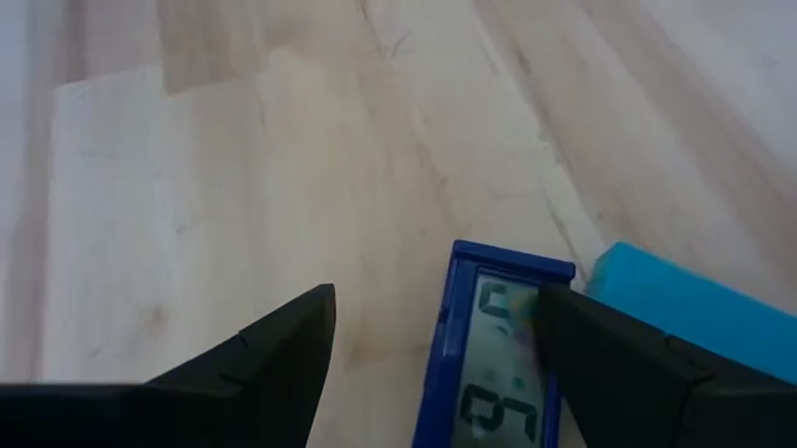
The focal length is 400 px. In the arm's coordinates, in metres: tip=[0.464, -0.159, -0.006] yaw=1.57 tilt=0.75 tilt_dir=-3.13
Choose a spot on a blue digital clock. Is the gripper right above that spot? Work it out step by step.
Blue digital clock: pixel (491, 396)
Where the gripper would land: (439, 298)
Offset right in the picture ~ 0.012 m
Offset up in the picture ~ -0.025 m
Picture right, in the arm's axes = (cos(yaw), sin(yaw)) = (cos(1.57), sin(1.57)) = (0.001, 1.000)
Picture up, in the arm's axes = (-sin(yaw), cos(yaw)) = (-1.000, 0.001)
Move = offset right * picture right + offset up * picture up = 0.012 * (0.001, 1.000) + (-0.025) * (-1.000, 0.001) = (0.025, 0.012) m
Goal = tip + move = (0.464, -0.159) + (0.025, 0.012) = (0.489, -0.147) m
Length of the move = sqrt(0.025**2 + 0.012**2) = 0.028 m
Lined up (within 0.02 m)? 0.028 >= 0.02, so no
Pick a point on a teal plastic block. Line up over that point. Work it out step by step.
Teal plastic block: pixel (649, 288)
Where the gripper would land: (439, 298)
Offset right in the picture ~ 0.053 m
Offset up in the picture ~ 0.000 m
Picture right, in the arm's axes = (cos(yaw), sin(yaw)) = (cos(1.57), sin(1.57)) = (0.001, 1.000)
Picture up, in the arm's axes = (-sin(yaw), cos(yaw)) = (-1.000, 0.001)
Move = offset right * picture right + offset up * picture up = 0.053 * (0.001, 1.000) + 0.000 * (-1.000, 0.001) = (0.000, 0.053) m
Goal = tip + move = (0.464, -0.159) + (0.000, 0.053) = (0.464, -0.106) m
Length of the move = sqrt(0.000**2 + 0.053**2) = 0.053 m
Already lined up (within 0.02 m)? 0.053 >= 0.02, so no
